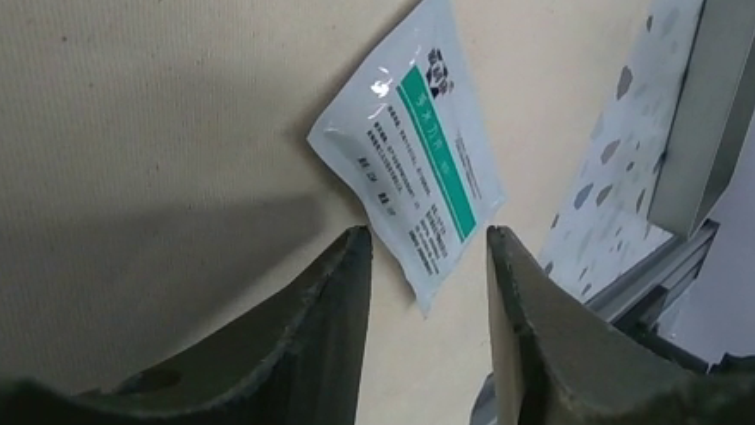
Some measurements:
[request] What about the green label seen at (x=411, y=90), within 10 mm of the jaw tips? Return a boolean.
[reply] false
[request] how far forward must the claw go to be level with the packet seen at (x=399, y=133)
[reply] 24 mm more.
